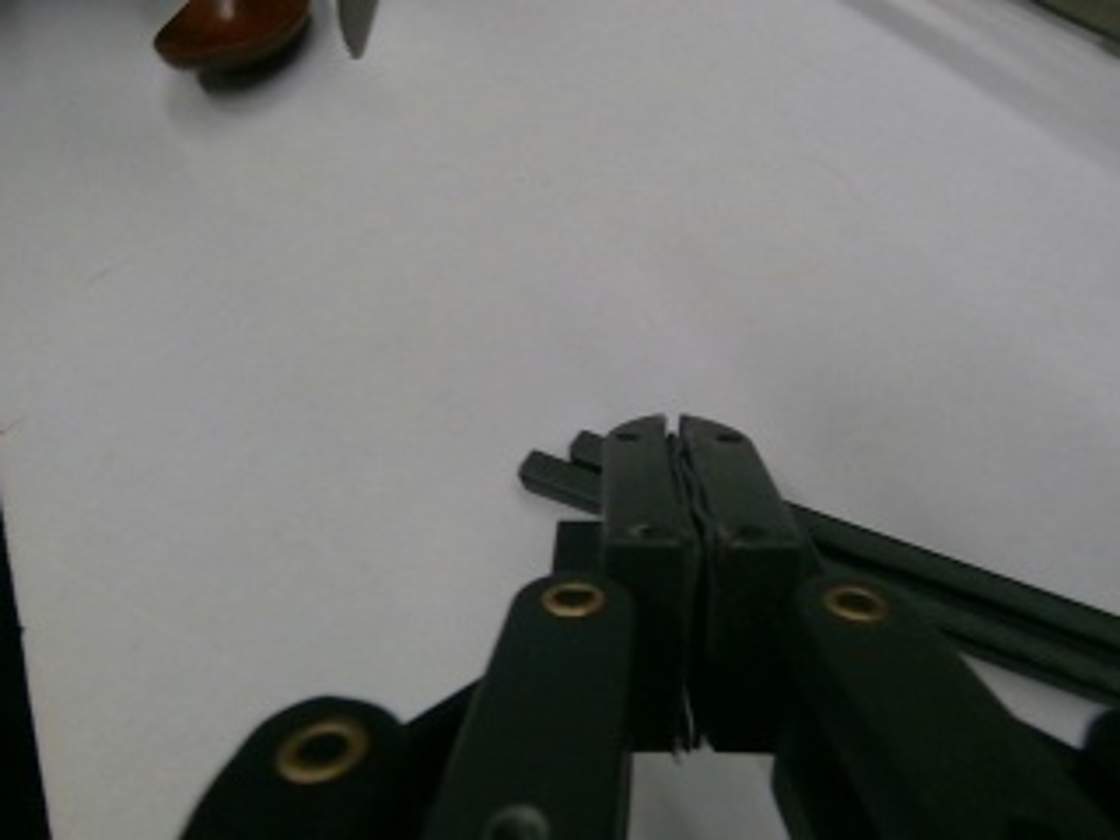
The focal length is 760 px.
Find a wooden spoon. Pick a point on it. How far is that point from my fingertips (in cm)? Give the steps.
Where the fingertips would meet: at (654, 479), depth ~ 11.2 cm
Wooden spoon: at (204, 43), depth ~ 21.1 cm
Ahead = object depth - fingertip depth = 21.1 - 11.2 = 9.9 cm
Right of the fingertips ~ -11.8 cm
Down from the fingertips ~ -11.4 cm
Straight-line distance = sqrt(ahead**2 + right**2 + down**2) = sqrt(9.9**2 + (-11.8)**2 + (-11.4)**2) = 19.2 cm
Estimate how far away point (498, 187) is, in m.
0.18
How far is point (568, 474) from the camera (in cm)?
13.7
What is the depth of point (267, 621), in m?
0.13
